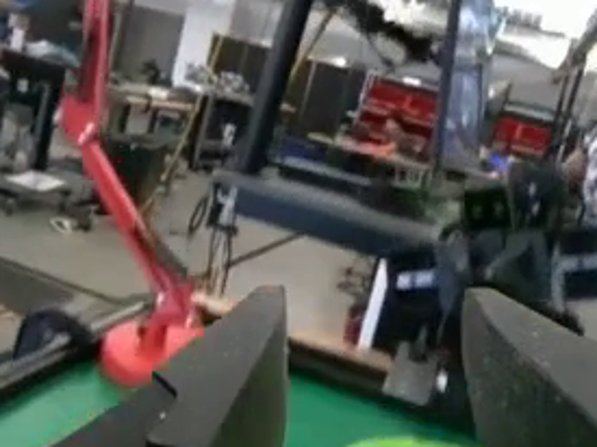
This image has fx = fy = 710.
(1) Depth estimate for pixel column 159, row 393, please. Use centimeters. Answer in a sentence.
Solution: The distance between the lens and pixel column 159, row 393 is 7.2 cm.
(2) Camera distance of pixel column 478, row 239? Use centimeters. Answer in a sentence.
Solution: The depth of pixel column 478, row 239 is 60.8 cm.
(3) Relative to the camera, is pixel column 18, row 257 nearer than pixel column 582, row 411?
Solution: Nope.
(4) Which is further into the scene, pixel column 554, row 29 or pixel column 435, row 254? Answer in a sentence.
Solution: From the camera's viewpoint, the farther of pixel column 554, row 29 and pixel column 435, row 254 is pixel column 554, row 29.
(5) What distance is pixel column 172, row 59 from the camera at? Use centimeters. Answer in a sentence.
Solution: In this image, the depth of pixel column 172, row 59 is roughly 539.5 cm.
